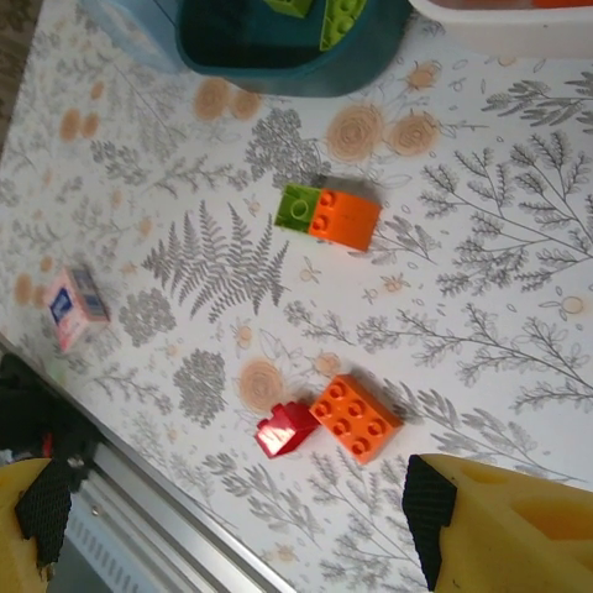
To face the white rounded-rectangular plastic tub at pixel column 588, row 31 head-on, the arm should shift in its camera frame up.
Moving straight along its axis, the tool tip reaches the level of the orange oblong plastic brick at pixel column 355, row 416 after 16.4 centimeters.
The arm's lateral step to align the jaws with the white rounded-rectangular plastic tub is 16.5 centimeters right.
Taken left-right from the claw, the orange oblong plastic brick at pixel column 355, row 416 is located 7.5 centimeters right.
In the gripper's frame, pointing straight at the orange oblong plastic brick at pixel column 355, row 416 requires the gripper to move down.
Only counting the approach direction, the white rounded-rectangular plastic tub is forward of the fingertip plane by 17.9 centimeters.
